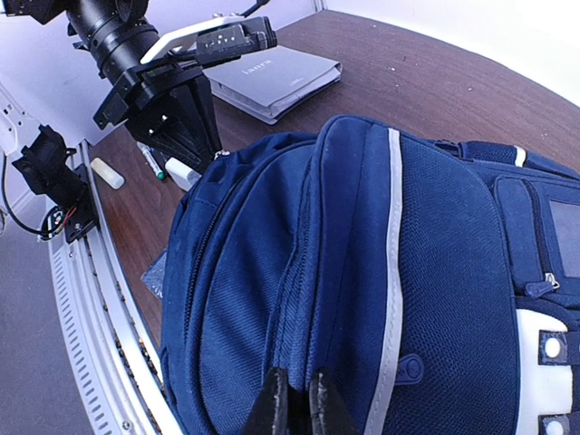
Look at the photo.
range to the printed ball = not found
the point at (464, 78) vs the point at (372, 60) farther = the point at (372, 60)
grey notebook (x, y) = (273, 76)
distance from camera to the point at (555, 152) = 313 mm
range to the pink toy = no pink toy in this image
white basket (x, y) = not found
